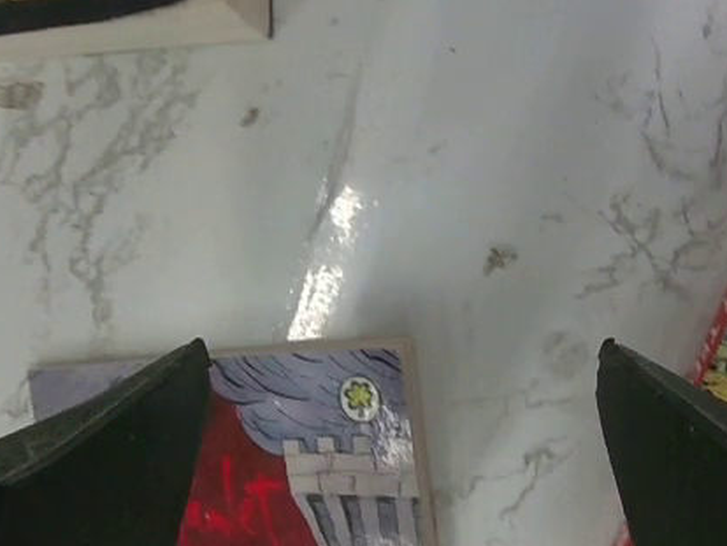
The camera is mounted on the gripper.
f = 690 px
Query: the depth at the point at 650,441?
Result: 114 mm, roughly.
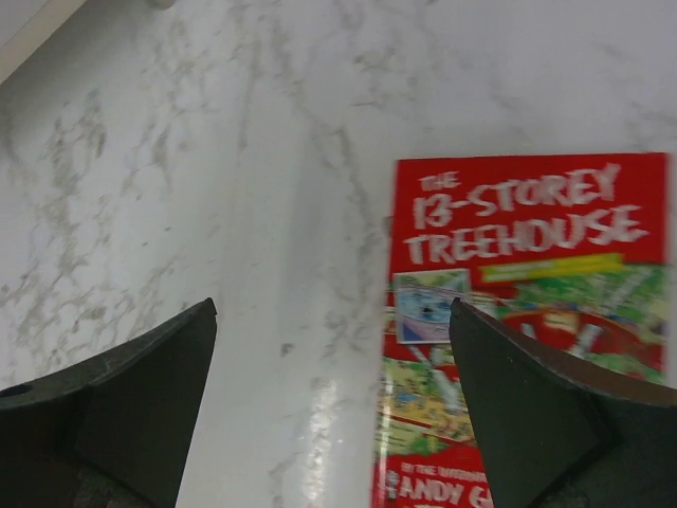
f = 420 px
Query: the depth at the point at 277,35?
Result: 289 mm, roughly.
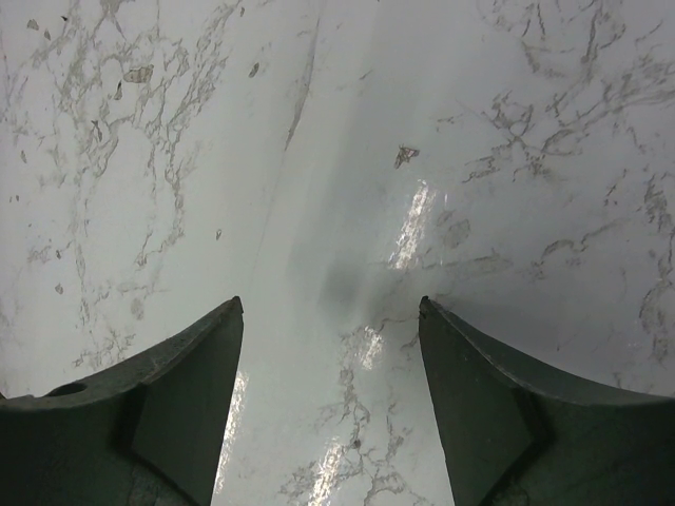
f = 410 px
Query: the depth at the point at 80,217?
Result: 271 mm, roughly.
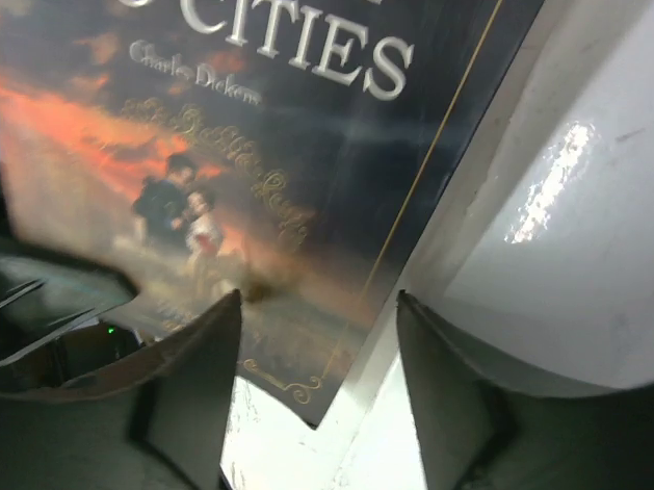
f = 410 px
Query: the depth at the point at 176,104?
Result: 118 mm, roughly.
